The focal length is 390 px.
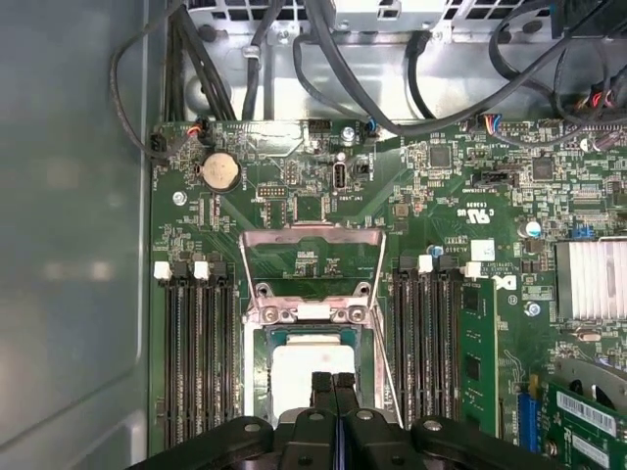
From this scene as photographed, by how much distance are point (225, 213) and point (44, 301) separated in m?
0.101

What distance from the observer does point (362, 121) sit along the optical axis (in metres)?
0.218

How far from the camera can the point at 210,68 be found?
0.751ft

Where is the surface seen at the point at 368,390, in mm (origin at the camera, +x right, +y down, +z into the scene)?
(31, 81, 209)

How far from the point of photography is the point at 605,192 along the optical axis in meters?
0.216

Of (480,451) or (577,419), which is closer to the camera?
(480,451)

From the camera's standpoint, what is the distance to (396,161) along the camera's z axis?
0.715ft

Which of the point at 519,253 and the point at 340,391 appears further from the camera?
the point at 519,253

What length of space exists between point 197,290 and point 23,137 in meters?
0.110

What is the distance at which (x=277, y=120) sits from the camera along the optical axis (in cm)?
21.9

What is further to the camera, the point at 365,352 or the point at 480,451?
the point at 365,352

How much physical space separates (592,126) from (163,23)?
253mm

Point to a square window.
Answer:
(312,236)

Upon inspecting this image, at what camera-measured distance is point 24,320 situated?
0.124 m

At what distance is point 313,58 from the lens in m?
0.235

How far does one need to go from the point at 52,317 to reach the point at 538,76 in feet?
0.875

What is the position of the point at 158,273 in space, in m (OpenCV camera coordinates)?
(-0.077, 0.017, 0.196)

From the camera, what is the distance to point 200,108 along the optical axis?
235 mm

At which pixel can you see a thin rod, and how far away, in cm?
(387, 372), 20.8 cm
